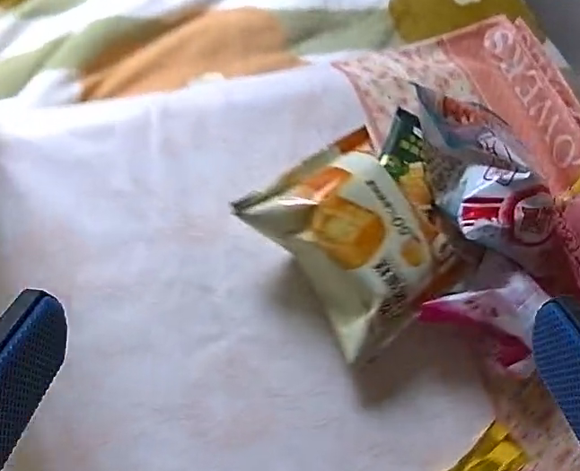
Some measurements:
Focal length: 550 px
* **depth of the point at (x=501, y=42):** 45 centimeters
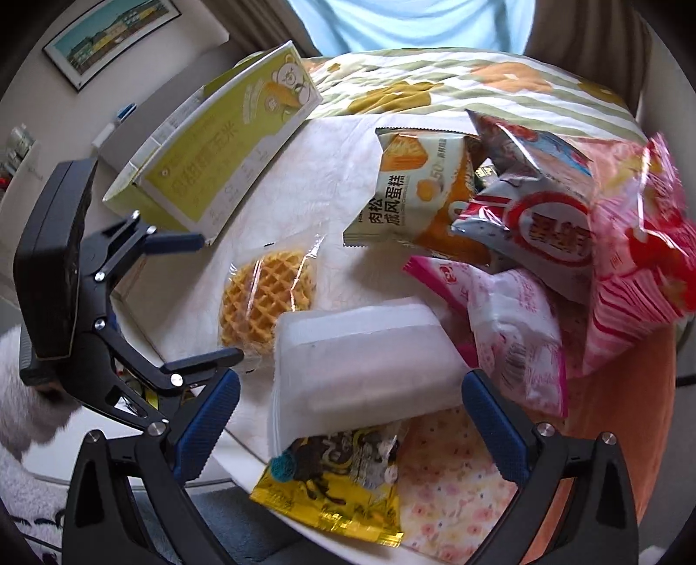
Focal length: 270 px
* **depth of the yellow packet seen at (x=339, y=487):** 11 centimeters
